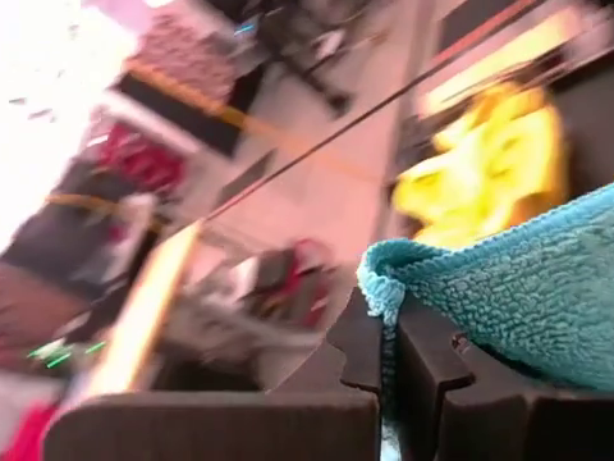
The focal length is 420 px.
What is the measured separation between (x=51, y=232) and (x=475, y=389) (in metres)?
3.469

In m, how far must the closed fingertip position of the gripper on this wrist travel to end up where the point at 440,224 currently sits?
0.402

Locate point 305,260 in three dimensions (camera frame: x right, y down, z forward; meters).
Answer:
(-0.005, 0.185, 2.565)

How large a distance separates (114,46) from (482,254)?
4.734 m

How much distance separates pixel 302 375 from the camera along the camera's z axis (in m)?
0.061

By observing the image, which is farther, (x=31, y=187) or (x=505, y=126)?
(x=31, y=187)

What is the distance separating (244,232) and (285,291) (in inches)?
77.30

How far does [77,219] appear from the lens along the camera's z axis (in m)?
3.089

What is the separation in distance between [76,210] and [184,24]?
2667 mm

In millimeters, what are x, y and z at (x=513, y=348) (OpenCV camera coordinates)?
(54, 31, 102)

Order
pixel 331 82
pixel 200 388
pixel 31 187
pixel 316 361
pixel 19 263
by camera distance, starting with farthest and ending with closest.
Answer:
pixel 331 82 → pixel 31 187 → pixel 19 263 → pixel 200 388 → pixel 316 361

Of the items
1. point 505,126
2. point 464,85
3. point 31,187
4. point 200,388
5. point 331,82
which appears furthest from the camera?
point 331,82

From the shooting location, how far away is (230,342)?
2739 mm

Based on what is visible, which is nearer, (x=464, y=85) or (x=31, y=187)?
(x=464, y=85)

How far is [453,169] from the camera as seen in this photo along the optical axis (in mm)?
477

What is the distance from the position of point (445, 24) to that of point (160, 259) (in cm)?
237.6

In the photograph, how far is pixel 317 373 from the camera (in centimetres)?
6.2

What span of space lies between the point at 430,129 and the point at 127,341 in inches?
73.57

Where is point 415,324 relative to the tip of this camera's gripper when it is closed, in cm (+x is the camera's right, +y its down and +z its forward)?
(-0.1, -0.2, -3.0)

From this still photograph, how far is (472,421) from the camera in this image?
0.160 ft

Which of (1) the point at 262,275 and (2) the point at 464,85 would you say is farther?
(1) the point at 262,275

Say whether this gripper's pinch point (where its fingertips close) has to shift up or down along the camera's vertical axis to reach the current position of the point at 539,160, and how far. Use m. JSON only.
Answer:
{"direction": "up", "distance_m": 0.098}

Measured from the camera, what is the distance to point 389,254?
0.350ft

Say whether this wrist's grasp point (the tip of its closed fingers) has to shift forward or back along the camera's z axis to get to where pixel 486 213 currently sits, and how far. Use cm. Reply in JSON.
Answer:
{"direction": "forward", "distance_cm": 33.8}

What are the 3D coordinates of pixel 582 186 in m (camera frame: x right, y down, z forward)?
(0.328, -0.053, 0.460)

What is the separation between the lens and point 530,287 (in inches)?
3.99

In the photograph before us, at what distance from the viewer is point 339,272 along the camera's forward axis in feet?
8.047
